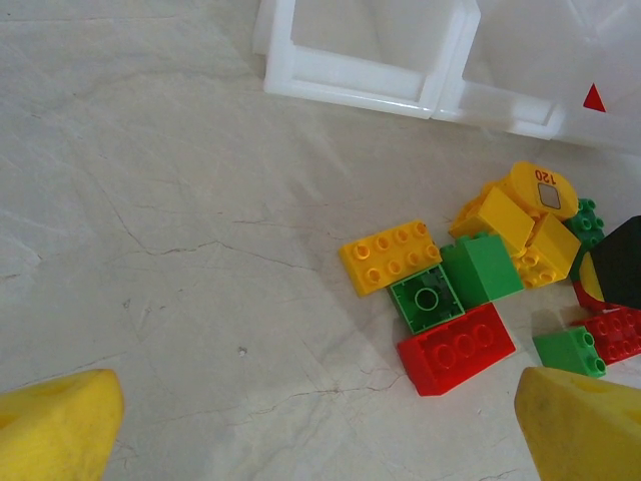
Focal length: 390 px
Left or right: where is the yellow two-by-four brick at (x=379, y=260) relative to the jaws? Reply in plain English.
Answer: Relative to the end effector, the yellow two-by-four brick at (x=379, y=260) falls on the right.
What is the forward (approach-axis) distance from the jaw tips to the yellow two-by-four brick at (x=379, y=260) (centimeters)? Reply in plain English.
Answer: For the fingertips to be even with the yellow two-by-four brick at (x=379, y=260), the arm must advance 13.9 cm.
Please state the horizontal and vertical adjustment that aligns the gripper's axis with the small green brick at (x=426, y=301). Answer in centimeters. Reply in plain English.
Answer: In the gripper frame, pointing the fingers straight at the small green brick at (x=426, y=301) calls for a shift of 6.5 cm right and 6.0 cm down.
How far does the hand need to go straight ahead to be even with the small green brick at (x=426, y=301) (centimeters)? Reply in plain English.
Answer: The fingertips would draw level with the small green brick at (x=426, y=301) after a forward move of 12.4 cm.
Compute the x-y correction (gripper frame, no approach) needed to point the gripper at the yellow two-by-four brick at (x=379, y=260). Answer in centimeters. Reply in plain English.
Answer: To line the gripper up with the yellow two-by-four brick at (x=379, y=260) in its own frame, it should move 3.8 cm right and 4.1 cm down.
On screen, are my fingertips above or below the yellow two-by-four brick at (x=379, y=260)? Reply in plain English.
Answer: The fingertips appear below the yellow two-by-four brick at (x=379, y=260) in the photo.
